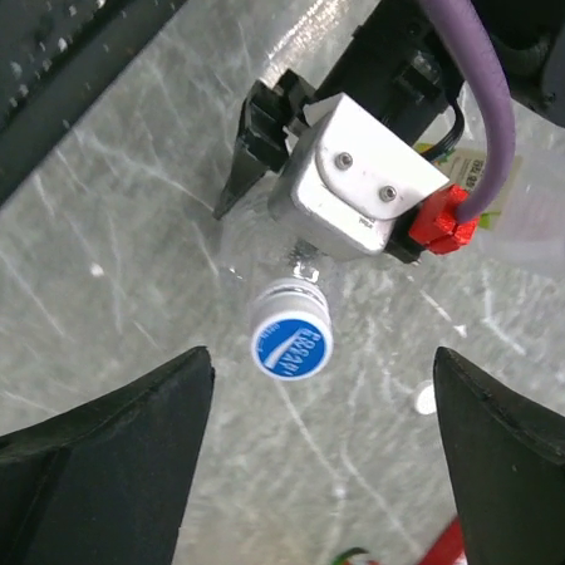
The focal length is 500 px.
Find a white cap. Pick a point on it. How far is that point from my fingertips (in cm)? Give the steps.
Where the fingertips would meet: at (320, 359), depth ≈ 14.9 cm
White cap: at (291, 323), depth ≈ 17.0 cm
Ahead = object depth - fingertip depth = 17.0 - 14.9 = 2.1 cm
Right of the fingertips ≈ -1.1 cm
Down from the fingertips ≈ -1.0 cm
Total distance = √(ahead² + right² + down²) = √(2.1² + (-1.1)² + (-1.0)²) = 2.6 cm
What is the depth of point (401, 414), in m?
0.57
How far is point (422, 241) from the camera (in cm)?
17.7
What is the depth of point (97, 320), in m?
0.39
